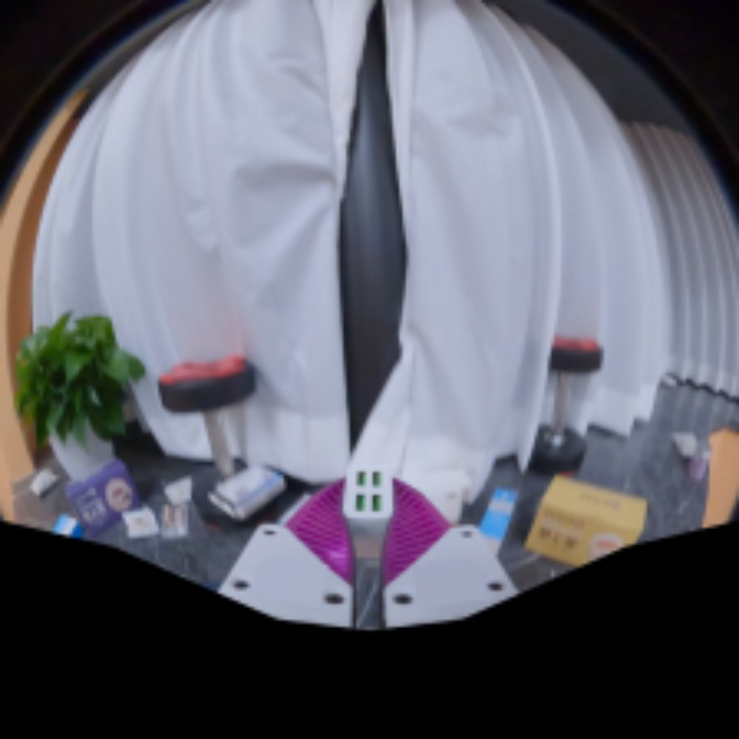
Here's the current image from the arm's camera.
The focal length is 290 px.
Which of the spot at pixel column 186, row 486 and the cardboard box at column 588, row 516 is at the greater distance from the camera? The spot at pixel column 186, row 486
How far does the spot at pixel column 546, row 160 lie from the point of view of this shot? Around 31.8 cm
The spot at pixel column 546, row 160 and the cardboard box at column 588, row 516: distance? Around 54.8 cm
